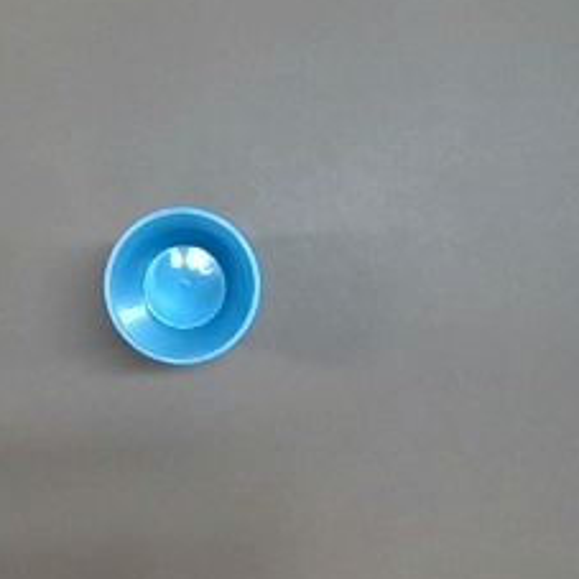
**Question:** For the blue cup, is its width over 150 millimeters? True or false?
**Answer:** False

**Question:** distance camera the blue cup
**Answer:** 616 millimeters, roughly.

